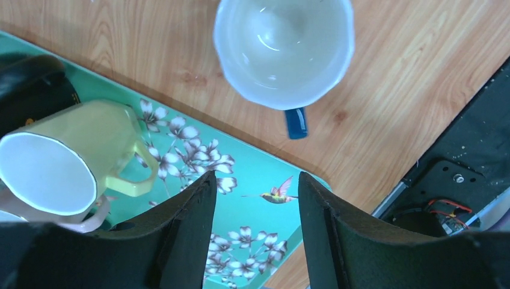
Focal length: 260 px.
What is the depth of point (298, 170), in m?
0.331
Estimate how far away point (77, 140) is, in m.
0.206
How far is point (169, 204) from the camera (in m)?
0.096
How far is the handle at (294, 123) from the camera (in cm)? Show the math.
Actual size ≈ 1.5 cm
Endpoints: (286, 125), (306, 122)
Size in pixels = sqrt((306 - 286)^2 + (125 - 122)^2) = 20 px
Depth = focal length * actual size / size in pixels = 260 * 1.5 / 20 = 19.5 cm
